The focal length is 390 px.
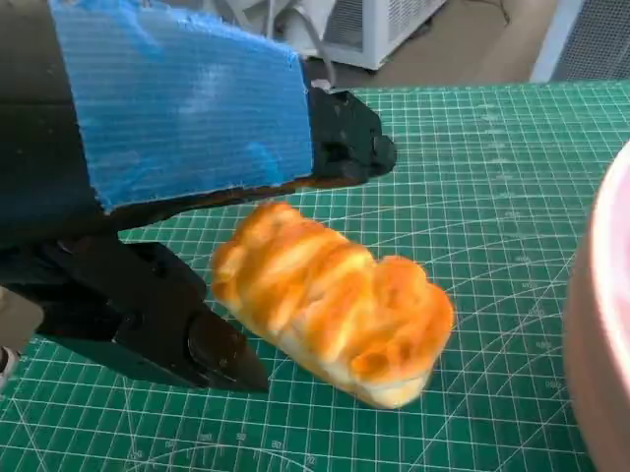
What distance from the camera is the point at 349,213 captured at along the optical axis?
0.232m

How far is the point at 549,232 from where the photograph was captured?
207 millimetres

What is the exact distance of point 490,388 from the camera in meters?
0.164

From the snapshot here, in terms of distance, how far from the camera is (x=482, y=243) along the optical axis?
0.683 ft

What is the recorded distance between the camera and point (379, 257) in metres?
0.211

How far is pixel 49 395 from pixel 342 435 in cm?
14.1

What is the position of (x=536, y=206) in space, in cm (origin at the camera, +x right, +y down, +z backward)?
(12.7, -1.8, -21.8)

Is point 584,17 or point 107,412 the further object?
point 584,17

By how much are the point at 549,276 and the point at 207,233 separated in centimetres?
18.8

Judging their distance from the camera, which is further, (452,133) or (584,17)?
(584,17)

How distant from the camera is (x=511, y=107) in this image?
10.69 inches

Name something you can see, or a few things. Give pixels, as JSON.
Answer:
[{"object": "loaf", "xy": [330, 299]}]

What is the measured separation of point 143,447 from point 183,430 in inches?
0.71

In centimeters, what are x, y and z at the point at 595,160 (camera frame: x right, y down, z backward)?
(17.2, -4.8, -23.4)

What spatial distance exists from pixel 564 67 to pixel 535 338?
0.959m

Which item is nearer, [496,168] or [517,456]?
[517,456]

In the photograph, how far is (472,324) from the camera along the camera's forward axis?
0.597 feet

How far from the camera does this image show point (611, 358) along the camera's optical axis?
7.8 centimetres
